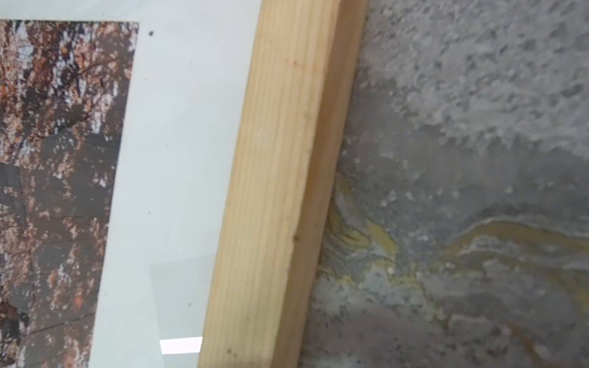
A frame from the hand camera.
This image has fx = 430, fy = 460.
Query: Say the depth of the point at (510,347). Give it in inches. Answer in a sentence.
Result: The estimated depth of the point at (510,347) from the camera is 3.9 inches.
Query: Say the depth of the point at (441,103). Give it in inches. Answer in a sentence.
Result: The estimated depth of the point at (441,103) from the camera is 4.2 inches.
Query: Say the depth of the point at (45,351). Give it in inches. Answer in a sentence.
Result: The estimated depth of the point at (45,351) from the camera is 5.6 inches.
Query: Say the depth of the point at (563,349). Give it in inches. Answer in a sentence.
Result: The estimated depth of the point at (563,349) from the camera is 3.8 inches.
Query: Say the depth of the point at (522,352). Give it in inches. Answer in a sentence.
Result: The estimated depth of the point at (522,352) from the camera is 3.9 inches.
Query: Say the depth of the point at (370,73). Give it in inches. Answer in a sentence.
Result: The estimated depth of the point at (370,73) from the camera is 4.5 inches.
